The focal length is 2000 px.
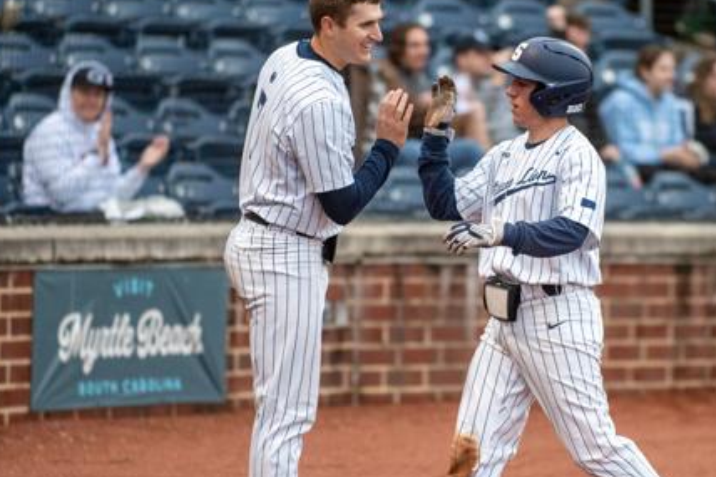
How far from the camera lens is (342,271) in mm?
11928

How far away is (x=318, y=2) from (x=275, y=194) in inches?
26.4

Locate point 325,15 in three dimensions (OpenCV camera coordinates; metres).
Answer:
(-0.11, -0.76, 6.81)

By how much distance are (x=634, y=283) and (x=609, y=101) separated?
1.30 metres

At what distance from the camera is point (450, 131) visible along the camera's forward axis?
679 cm

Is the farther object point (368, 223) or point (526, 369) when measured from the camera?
point (368, 223)

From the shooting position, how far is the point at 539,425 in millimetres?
11766

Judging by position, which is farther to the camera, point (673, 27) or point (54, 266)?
point (673, 27)

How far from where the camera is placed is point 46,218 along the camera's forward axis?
11.3 m

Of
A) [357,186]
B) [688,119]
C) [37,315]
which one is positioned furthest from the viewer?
[688,119]

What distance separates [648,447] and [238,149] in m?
3.24

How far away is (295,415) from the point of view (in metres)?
6.81

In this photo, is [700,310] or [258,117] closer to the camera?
[258,117]

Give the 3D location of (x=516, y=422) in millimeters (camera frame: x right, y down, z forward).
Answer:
(539, 628, 6793)

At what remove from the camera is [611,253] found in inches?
486

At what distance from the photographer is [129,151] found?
11864mm

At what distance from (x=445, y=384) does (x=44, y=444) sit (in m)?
2.81

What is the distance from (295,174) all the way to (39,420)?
4.71 meters

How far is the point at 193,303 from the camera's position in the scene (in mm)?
11489

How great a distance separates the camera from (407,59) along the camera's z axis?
1210 cm

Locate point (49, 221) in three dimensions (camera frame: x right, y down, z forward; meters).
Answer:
(-1.73, -0.09, 11.27)

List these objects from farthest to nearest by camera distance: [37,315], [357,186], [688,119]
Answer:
[688,119] > [37,315] > [357,186]

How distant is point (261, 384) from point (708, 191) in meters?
6.77
